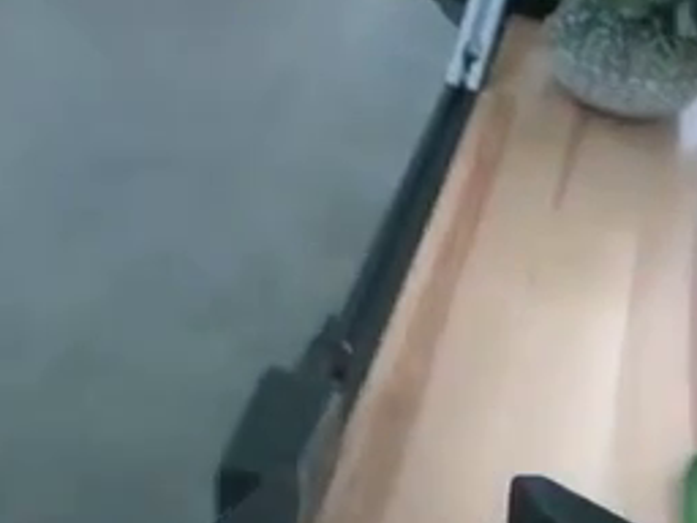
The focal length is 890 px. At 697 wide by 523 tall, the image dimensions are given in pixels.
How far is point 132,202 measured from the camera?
1.427 meters

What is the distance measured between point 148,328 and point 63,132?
1.656ft

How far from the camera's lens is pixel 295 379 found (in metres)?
0.270

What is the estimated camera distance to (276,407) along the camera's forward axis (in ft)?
0.857

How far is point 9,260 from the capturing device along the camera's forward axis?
4.212ft

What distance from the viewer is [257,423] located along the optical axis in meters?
0.256

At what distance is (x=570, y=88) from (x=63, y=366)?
2.741ft

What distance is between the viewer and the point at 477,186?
1.507ft

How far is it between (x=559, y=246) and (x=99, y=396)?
2.712 ft

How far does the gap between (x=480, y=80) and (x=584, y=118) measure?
6.5 cm

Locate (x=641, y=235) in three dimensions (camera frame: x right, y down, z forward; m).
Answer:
(0.146, -0.012, 0.448)

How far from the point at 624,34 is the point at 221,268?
0.932m

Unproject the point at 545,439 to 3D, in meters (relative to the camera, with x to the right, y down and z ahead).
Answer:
(0.077, 0.070, 0.339)

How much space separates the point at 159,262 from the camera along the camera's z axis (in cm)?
132.9

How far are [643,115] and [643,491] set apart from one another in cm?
26.0

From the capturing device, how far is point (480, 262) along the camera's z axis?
1.359ft

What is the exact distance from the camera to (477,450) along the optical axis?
33.0cm

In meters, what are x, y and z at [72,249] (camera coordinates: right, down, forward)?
(-0.418, -0.016, 1.323)
